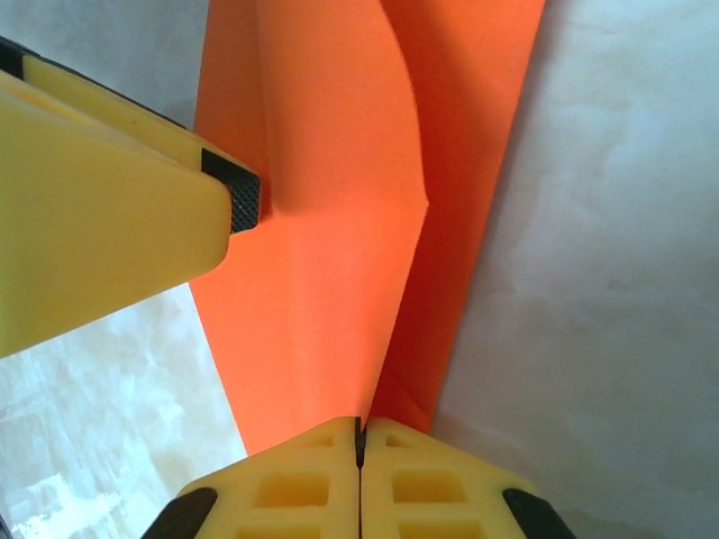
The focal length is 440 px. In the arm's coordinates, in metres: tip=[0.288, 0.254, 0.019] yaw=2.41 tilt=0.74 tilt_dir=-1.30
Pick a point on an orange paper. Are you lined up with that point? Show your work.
Orange paper: at (361, 106)
Going straight down, the gripper lands at: (386, 426)
Gap right in the image ≈ -0.005 m
Gap up in the image ≈ 0.071 m
Image right, in the arm's axes = (cos(yaw), sin(yaw)) = (cos(2.41), sin(2.41)) = (-0.744, 0.668)
Image up, in the arm's axes = (-sin(yaw), cos(yaw)) = (-0.668, -0.744)
Move = gap right × image right + gap up × image up = -0.005 × (-0.744, 0.668) + 0.071 × (-0.668, -0.744) = (-0.044, -0.056) m
Target = tip + move = (0.288, 0.254) + (-0.044, -0.056) = (0.244, 0.198) m
Distance to move = √((-0.044)² + (-0.056)²) = 0.071 m
Lined up (within 0.02 m)? 0.071 ≥ 0.02, so no
